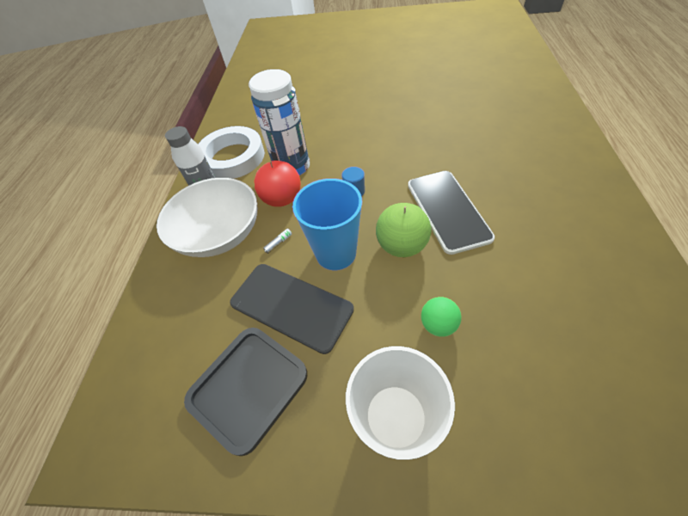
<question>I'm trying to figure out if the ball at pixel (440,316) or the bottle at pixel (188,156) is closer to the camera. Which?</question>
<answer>The ball is nearer.</answer>
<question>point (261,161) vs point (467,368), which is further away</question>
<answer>Point (261,161) is deeper.</answer>
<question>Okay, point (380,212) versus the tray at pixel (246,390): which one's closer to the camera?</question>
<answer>Closer: the tray at pixel (246,390)</answer>
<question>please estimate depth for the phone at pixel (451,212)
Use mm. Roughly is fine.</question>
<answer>Close to 484 millimetres.</answer>
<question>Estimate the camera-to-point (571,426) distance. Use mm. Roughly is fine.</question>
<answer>I'd say 330 millimetres.</answer>
